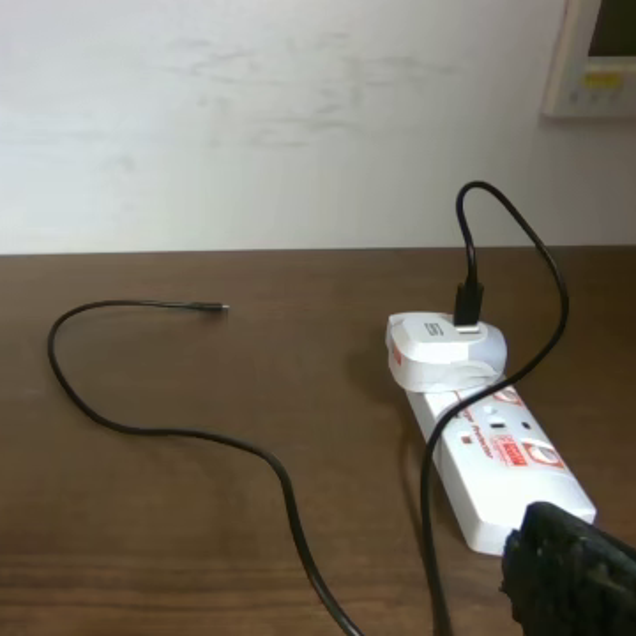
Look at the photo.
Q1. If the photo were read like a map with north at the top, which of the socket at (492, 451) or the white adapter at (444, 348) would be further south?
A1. the socket

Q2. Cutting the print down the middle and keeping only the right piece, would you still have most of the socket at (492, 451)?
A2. yes

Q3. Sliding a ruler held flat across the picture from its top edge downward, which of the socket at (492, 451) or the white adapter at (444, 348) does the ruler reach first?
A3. the white adapter

